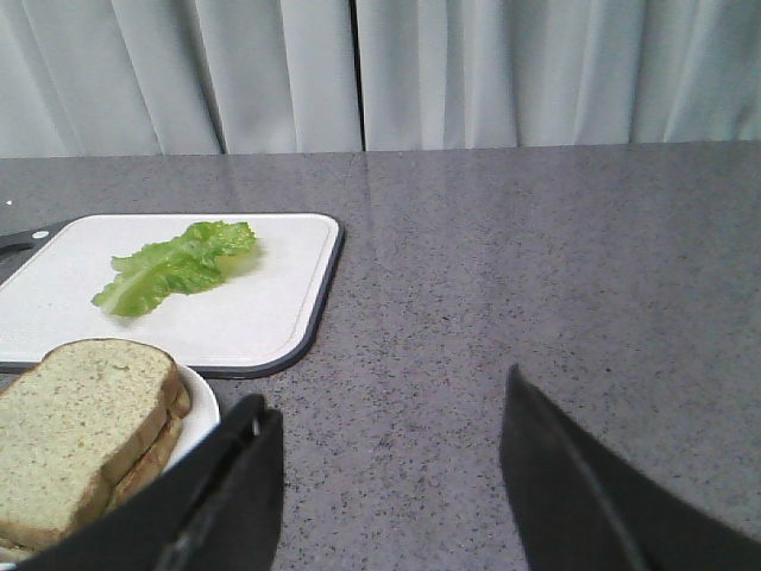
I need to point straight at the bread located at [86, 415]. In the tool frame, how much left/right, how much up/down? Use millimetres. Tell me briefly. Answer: Shift 179 mm left and 134 mm down.
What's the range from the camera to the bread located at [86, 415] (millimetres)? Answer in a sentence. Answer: Seen from the camera, the bread located at [86, 415] lies at a depth of 354 mm.
